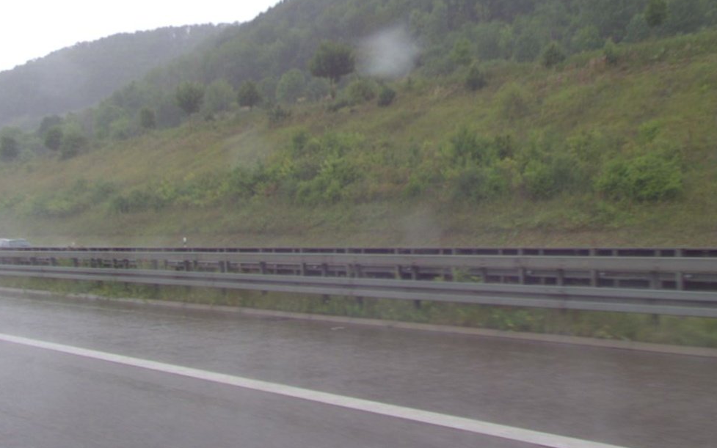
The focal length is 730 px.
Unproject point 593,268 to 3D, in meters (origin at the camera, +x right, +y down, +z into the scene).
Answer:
(3.29, 0.61, 10.30)

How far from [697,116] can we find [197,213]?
37.5 meters

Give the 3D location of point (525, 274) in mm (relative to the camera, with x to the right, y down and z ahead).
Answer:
(2860, 851, 12603)

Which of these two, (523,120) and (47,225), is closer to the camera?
(523,120)

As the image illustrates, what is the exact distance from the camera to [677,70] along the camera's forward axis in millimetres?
49699

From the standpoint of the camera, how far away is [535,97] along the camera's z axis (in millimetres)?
55413

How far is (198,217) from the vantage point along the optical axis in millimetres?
59202

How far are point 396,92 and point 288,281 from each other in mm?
59700

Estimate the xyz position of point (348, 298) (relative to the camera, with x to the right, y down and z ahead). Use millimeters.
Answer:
(-180, 1350, 13578)

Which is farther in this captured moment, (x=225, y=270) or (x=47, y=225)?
(x=47, y=225)

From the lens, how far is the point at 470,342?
37.6 feet

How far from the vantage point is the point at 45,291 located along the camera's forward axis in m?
20.8

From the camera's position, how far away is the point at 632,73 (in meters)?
52.2

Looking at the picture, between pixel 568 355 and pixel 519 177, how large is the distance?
96.0ft

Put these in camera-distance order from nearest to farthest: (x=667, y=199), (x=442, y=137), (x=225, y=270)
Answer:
1. (x=225, y=270)
2. (x=667, y=199)
3. (x=442, y=137)

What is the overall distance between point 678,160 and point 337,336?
28.3 meters

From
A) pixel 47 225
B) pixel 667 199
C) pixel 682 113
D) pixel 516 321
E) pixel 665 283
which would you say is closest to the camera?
pixel 665 283

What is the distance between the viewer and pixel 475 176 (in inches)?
1594

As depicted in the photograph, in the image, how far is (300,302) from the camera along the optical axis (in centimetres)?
1409

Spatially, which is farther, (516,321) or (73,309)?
(73,309)

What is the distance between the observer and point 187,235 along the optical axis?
55485mm

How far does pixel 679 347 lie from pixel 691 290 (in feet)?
2.42

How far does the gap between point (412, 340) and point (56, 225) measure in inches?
2789
